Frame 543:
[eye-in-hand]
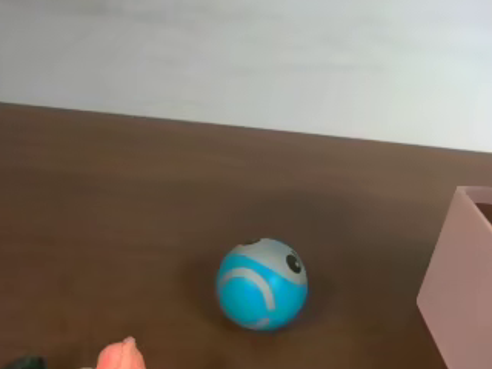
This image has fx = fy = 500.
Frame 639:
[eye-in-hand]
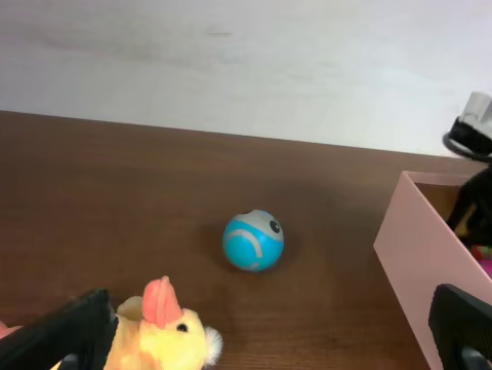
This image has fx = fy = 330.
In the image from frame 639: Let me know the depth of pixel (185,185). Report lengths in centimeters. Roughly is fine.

46 centimetres.

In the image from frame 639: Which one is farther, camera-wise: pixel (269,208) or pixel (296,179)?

Pixel (296,179).

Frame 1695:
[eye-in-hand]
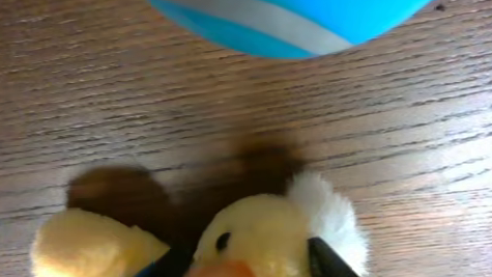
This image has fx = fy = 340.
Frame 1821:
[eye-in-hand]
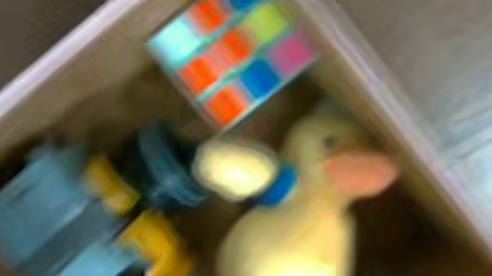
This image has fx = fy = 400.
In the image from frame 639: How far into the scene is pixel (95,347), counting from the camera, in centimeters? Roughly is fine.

9 centimetres.

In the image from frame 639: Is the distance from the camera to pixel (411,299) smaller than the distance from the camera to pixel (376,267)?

Yes.

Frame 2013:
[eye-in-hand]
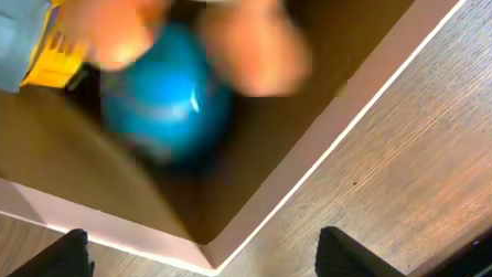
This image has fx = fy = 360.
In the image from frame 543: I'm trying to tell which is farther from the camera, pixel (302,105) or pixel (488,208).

Pixel (302,105).

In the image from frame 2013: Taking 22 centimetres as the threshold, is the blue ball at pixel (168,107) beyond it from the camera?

No.

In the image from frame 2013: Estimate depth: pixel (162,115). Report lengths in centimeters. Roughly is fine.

15 centimetres.

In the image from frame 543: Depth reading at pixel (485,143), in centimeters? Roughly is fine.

63 centimetres.

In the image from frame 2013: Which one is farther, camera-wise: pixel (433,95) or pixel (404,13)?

Pixel (433,95).

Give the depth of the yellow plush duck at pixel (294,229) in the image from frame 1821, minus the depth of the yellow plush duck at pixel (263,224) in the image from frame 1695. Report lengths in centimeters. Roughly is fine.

9 centimetres.

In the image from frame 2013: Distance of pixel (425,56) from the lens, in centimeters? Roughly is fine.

23 centimetres.

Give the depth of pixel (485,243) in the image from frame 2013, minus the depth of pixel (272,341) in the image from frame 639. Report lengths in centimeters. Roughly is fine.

8 centimetres.

